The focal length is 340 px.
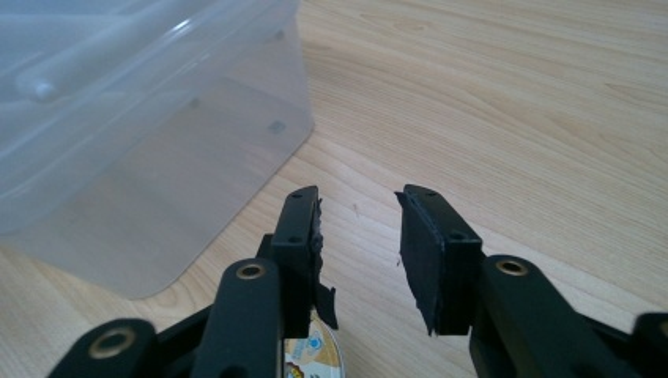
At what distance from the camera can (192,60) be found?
5.52 inches

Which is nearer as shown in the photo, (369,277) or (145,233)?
(145,233)

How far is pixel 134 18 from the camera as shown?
0.409 feet

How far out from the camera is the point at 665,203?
19.3 centimetres

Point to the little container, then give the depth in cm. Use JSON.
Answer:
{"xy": [315, 356], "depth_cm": 14.4}

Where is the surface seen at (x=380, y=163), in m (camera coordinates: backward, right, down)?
(-0.230, 0.032, -0.017)

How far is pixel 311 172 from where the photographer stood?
0.758 feet

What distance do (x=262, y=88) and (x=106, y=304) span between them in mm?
148

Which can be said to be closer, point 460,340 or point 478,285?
point 478,285

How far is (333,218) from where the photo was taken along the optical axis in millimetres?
209

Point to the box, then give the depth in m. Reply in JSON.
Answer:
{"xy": [118, 118], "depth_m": 0.124}

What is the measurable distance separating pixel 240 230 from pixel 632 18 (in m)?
0.372

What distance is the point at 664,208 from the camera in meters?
0.192

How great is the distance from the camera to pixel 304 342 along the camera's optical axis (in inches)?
5.81

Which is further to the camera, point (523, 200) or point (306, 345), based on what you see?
point (523, 200)

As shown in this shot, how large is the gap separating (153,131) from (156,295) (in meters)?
0.100

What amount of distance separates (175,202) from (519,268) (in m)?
0.154

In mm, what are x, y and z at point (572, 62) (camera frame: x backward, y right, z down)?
(-271, 191, -101)

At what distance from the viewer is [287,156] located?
237mm
